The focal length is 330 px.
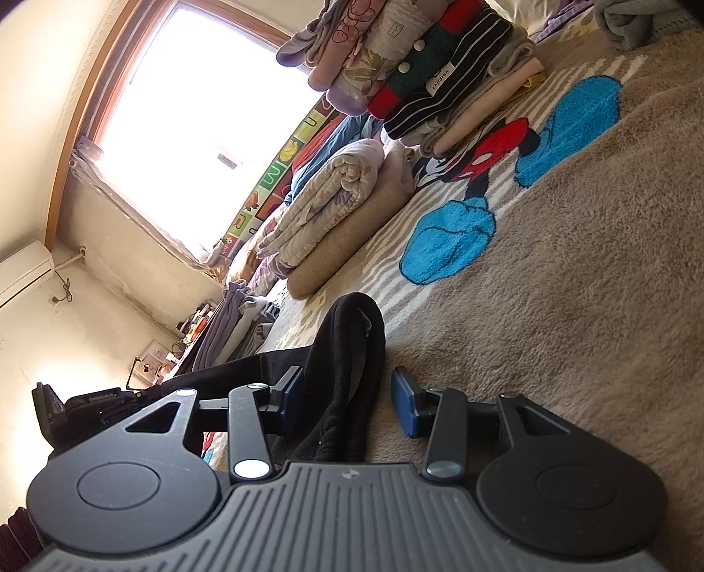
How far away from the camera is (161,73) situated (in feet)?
4.963

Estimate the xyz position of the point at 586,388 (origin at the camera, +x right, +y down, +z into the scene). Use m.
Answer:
(0.064, 0.024, 0.068)

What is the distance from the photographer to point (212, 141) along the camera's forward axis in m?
1.743

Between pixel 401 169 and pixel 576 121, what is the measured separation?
280 millimetres

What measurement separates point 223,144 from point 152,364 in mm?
1621

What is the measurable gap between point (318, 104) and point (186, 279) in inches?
58.11

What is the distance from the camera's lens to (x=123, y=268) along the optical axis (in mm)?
2136

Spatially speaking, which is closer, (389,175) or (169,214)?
(389,175)

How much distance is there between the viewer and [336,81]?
31.7cm

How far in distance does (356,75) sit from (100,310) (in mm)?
2649

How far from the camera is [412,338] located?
164 millimetres

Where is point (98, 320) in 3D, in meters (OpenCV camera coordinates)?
(-1.907, 0.179, 1.972)

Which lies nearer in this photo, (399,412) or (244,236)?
(399,412)

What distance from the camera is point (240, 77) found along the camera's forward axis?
155.8cm

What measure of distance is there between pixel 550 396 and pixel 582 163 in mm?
112

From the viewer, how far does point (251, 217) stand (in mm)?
1837

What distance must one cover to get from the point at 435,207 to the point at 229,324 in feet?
1.762

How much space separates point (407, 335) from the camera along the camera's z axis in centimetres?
16.7

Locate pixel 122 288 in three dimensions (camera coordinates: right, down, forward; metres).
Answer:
(-1.858, -0.076, 2.245)

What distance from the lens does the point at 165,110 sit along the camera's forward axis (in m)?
1.639

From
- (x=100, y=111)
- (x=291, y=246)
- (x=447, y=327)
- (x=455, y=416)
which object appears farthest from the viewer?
(x=100, y=111)

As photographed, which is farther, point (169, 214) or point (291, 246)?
point (169, 214)

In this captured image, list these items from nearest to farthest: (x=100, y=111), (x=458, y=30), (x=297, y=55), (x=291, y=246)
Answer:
(x=458, y=30), (x=297, y=55), (x=291, y=246), (x=100, y=111)
